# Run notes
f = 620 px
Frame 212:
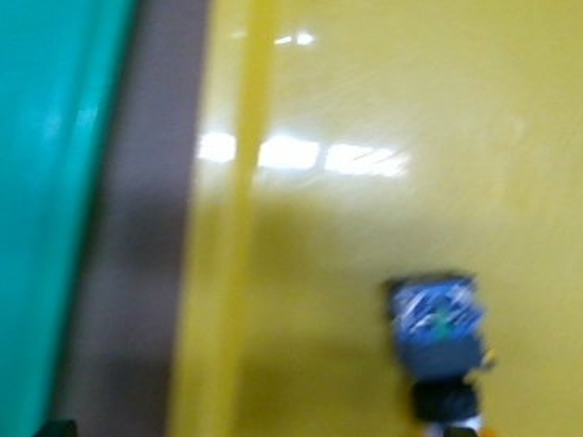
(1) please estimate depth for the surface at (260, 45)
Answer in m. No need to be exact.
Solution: 0.26
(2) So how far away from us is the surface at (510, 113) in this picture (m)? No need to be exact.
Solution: 0.28
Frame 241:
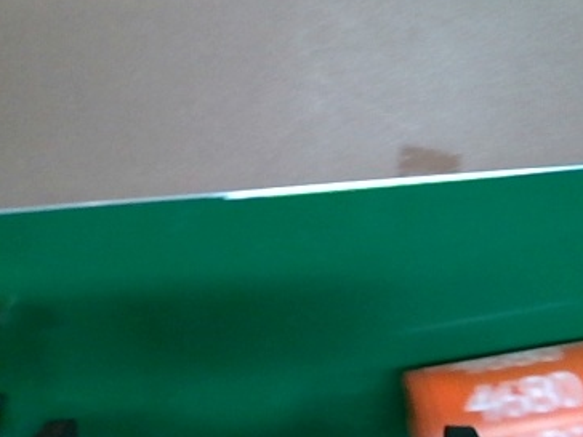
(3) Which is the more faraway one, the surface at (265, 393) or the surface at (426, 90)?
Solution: surface at (426, 90)
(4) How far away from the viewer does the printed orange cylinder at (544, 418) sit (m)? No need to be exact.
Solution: 0.20
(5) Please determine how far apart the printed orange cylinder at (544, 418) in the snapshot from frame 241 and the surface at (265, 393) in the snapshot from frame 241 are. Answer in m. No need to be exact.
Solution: 0.10
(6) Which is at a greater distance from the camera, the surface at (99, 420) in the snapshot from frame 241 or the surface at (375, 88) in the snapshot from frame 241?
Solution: surface at (375, 88) in the snapshot from frame 241
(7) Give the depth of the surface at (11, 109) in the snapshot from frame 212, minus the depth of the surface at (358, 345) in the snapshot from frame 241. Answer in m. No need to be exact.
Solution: 0.04
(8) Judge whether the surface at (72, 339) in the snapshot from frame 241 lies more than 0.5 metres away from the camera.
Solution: no
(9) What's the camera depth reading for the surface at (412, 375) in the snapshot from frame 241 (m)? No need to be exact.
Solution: 0.23
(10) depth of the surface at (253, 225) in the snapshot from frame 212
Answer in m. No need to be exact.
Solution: 0.27
